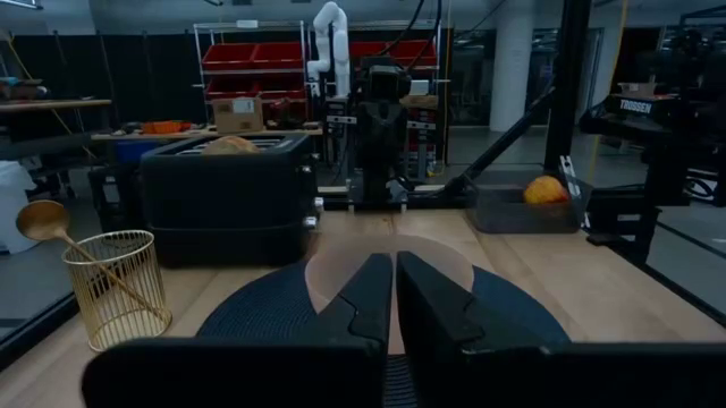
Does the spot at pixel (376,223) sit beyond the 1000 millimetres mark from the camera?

no

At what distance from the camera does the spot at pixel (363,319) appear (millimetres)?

66 millimetres

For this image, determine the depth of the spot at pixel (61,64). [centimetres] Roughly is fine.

404 centimetres

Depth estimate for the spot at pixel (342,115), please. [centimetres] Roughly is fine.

60 centimetres

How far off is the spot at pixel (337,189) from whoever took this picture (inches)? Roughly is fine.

35 inches

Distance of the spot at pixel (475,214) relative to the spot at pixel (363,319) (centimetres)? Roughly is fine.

61 centimetres

